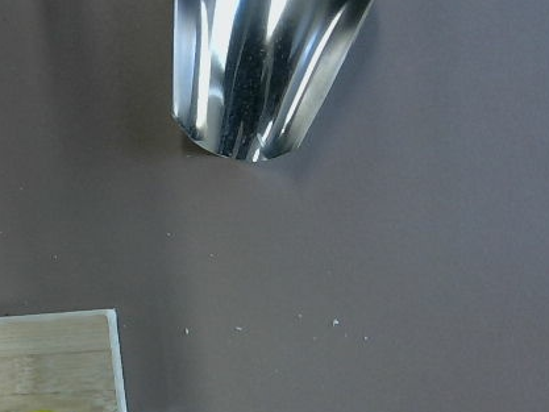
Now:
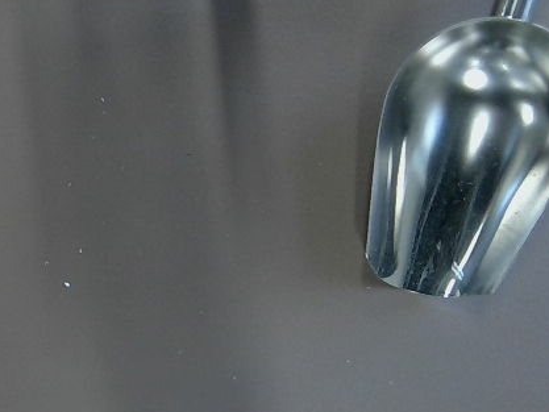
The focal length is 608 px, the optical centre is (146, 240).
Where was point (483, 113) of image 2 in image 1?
out of view
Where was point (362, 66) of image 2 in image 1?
out of view
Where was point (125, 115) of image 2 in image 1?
out of view
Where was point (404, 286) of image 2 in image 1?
[220, 151]
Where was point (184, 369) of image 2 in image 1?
[5, 249]
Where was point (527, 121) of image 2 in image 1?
out of view
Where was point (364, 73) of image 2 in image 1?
out of view
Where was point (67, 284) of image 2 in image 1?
out of view
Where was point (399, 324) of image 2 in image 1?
[219, 194]
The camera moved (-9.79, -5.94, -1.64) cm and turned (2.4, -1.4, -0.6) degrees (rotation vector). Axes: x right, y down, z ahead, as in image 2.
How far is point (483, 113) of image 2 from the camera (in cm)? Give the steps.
In image 1: out of view, so can't triangulate
Estimated depth ≈ 31.8 cm
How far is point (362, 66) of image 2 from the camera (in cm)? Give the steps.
In image 1: out of view, so can't triangulate
Estimated depth ≈ 35.4 cm
